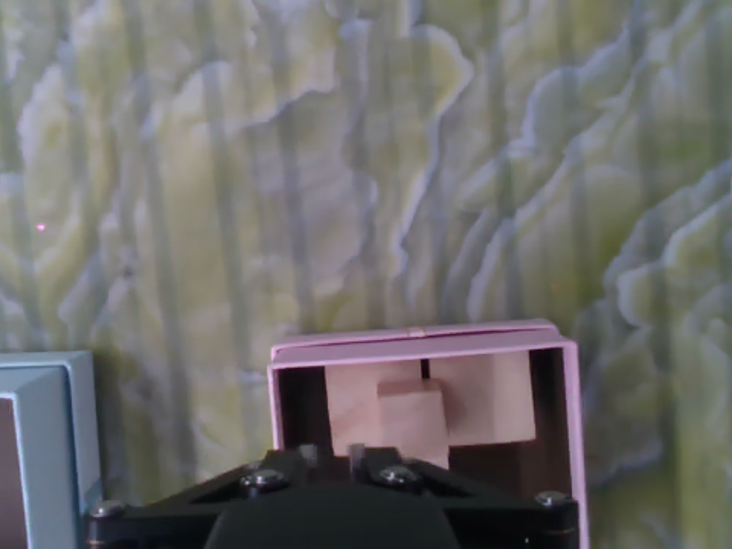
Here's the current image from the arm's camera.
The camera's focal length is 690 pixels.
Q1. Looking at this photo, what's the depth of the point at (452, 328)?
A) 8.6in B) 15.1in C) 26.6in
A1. B

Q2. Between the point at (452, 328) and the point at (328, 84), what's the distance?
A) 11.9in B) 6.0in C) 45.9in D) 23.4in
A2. B

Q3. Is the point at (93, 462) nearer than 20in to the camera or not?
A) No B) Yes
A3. B

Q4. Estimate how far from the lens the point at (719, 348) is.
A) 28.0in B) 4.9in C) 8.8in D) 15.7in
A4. D

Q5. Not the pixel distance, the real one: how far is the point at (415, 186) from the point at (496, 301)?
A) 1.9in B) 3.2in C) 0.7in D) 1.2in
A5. B

